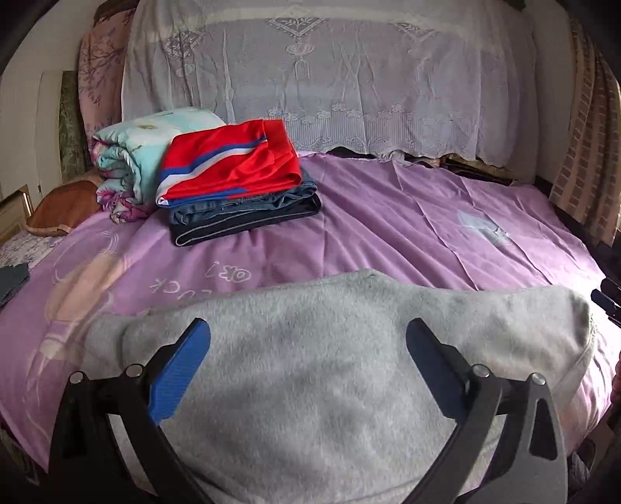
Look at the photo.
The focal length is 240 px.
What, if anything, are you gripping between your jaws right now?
Nothing is gripped between my jaws, which are open.
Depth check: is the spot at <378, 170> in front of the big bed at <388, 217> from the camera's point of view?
no
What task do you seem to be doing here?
I seem to be folding clothes on a bed.
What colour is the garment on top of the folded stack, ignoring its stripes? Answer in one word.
Red
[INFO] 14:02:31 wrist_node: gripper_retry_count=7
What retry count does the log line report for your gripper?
The log line reports a gripper retry count of 7.
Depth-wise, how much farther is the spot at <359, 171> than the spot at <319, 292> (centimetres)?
47.3 centimeters
